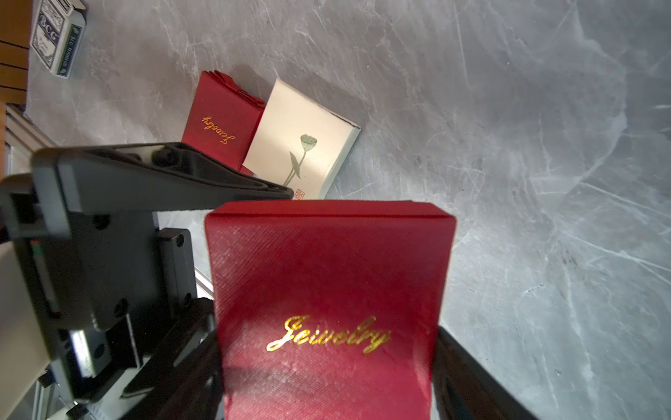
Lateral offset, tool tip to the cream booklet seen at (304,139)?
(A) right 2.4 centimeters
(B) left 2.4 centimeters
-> B
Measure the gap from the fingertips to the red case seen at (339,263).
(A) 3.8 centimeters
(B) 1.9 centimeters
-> A
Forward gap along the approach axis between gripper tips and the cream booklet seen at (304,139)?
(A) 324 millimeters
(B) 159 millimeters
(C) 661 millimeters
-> B
